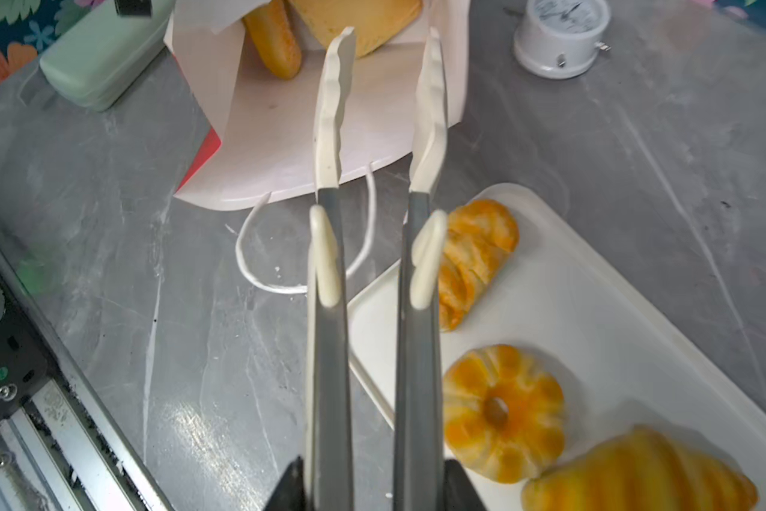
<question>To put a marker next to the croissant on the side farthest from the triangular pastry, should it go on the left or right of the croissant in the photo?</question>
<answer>Right.</answer>
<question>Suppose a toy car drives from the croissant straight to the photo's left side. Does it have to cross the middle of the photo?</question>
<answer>Yes.</answer>
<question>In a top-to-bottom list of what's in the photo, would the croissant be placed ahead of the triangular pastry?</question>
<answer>No.</answer>
